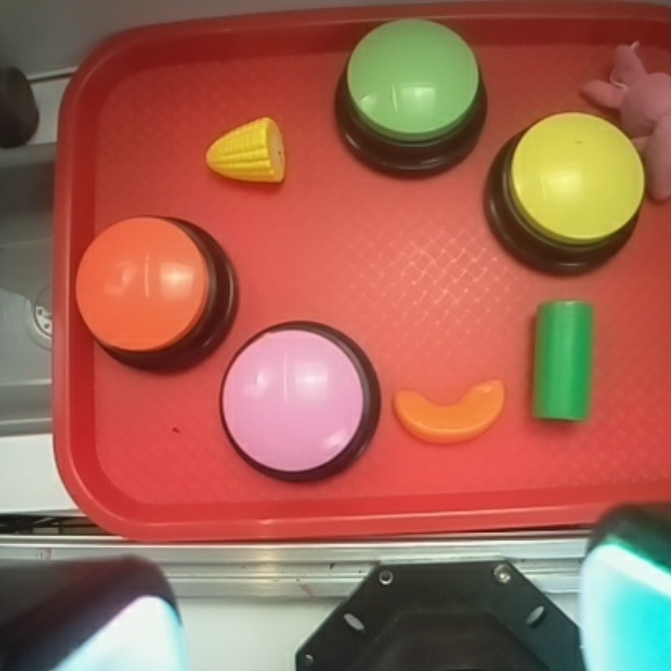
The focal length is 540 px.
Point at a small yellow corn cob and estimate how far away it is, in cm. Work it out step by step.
Location: (249, 150)
Edge pixels: (207, 150), (284, 150)
Span in pixels = 284 − 207 = 77 px
True span ≈ 4.2 cm
Depth = focal length × true span ÷ span in pixels = 540 × 4.2 ÷ 77 = 29.5 cm
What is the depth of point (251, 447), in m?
0.265
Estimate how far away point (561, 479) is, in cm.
29.0
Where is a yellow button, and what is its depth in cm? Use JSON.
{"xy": [574, 181], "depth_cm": 26.7}
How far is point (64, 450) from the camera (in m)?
0.285
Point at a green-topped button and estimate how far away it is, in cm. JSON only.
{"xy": [411, 82], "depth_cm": 27.4}
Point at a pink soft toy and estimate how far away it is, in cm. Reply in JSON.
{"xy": [662, 122], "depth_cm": 28.1}
